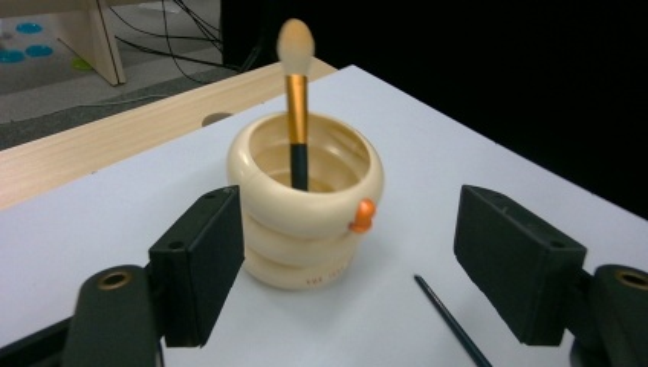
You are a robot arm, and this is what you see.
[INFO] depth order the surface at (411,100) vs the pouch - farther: no pouch in this image
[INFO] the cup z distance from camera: 18.2 cm
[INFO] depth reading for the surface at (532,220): 7.7 cm
